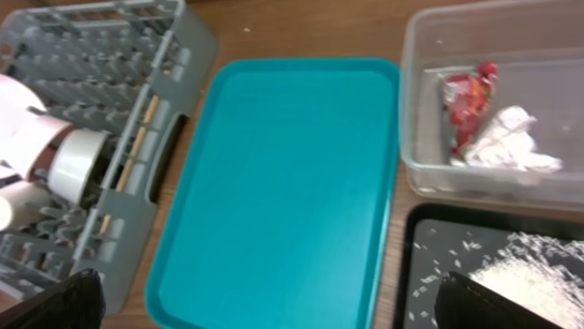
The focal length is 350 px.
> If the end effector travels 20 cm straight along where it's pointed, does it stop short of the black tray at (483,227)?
Yep.
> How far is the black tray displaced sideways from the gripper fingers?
Right by 23.0 cm.
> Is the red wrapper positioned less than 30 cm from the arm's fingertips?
Nope.
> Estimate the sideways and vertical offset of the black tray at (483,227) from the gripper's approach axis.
Right by 23.0 cm; down by 14.7 cm.
